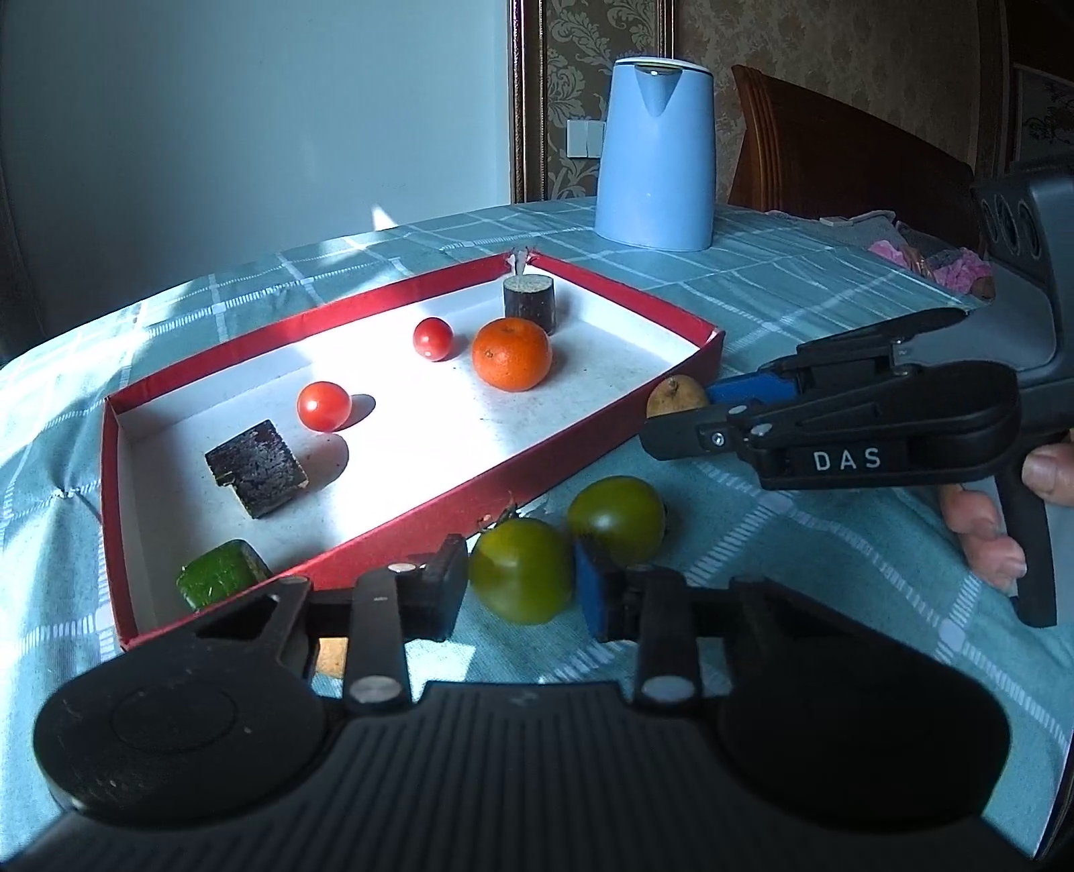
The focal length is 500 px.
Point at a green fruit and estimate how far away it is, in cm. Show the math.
Pixel: (621, 510)
Edge pixels: (582, 490), (661, 543)
Size in the image = sqrt((661 - 582)^2 + (543 - 490)^2) = 95 px
Physical size: about 3.2 cm
Distance from the camera = focal length * physical size / size in the image = 500 * 3.2 / 95 = 16.8 cm
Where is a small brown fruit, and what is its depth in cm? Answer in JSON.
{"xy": [676, 395], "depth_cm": 20.4}
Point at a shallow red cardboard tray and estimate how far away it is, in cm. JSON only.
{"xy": [445, 449], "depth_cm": 23.3}
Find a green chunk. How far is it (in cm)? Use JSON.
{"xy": [233, 567], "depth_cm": 13.6}
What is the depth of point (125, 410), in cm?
22.2
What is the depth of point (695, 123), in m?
0.459
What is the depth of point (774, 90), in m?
1.001
